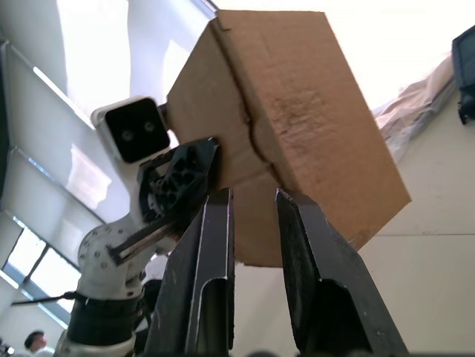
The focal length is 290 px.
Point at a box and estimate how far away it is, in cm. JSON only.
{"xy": [266, 85], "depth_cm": 11.3}
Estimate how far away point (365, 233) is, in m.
0.122
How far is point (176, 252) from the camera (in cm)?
6.7
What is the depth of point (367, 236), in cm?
12.3
